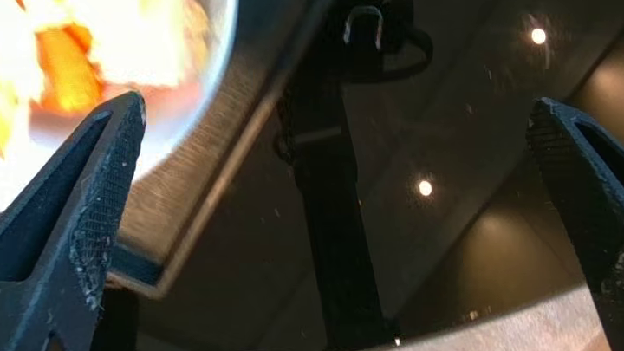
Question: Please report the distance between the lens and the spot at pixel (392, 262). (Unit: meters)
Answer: 0.226 meters

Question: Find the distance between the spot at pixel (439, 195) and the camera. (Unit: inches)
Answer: 8.5 inches

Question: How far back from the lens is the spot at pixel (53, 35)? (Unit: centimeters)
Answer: 15.4 centimeters

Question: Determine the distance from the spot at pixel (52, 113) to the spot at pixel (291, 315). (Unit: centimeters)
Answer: 12.4 centimeters

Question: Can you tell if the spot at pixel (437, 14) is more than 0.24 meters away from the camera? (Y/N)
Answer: N

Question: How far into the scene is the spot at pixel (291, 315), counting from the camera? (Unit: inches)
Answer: 9.1 inches

